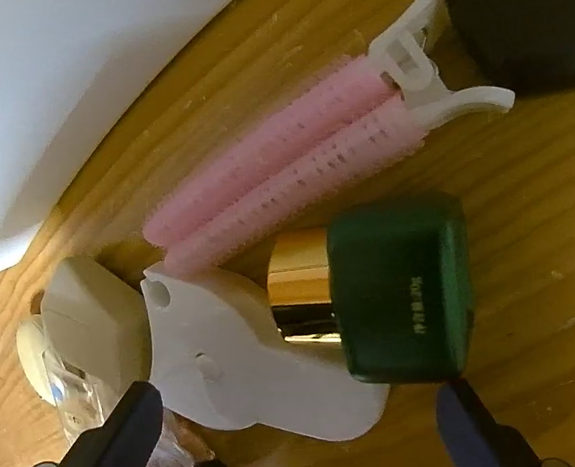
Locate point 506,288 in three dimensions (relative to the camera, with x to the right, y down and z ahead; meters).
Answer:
(0.069, 0.016, 0.116)

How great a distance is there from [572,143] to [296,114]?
0.268ft

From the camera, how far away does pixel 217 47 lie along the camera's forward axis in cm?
14.2

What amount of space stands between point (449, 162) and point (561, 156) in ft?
0.116

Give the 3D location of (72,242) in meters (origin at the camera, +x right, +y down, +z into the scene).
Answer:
(-0.115, 0.003, 0.200)

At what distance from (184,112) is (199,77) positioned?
0.050 feet

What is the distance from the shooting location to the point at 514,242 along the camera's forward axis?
0.113 m

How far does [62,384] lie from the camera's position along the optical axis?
0.599ft

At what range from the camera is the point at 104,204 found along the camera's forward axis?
0.184 meters

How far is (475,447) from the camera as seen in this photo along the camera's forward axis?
8.2 centimetres

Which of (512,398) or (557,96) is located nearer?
(557,96)

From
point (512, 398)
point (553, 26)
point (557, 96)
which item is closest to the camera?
point (553, 26)

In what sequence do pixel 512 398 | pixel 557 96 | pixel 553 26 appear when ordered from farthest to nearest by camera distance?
pixel 512 398 > pixel 557 96 > pixel 553 26

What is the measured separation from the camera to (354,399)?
122mm

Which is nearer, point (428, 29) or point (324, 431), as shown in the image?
point (428, 29)

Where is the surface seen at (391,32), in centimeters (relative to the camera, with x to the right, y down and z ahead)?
(2.6, -5.2, 9.5)

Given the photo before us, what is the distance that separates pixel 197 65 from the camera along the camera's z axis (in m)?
0.148

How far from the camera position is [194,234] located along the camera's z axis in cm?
13.9

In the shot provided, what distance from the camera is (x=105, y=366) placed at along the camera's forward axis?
0.167m

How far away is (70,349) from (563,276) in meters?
0.207

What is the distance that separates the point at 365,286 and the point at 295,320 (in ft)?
0.101

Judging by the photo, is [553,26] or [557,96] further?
[557,96]

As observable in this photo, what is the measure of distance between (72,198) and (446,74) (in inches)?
7.07
